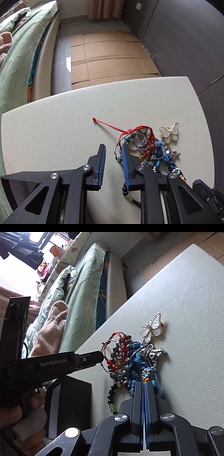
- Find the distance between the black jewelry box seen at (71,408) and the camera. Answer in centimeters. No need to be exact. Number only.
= 23
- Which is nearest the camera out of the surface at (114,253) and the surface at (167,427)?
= surface at (167,427)
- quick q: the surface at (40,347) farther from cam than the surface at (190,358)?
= yep
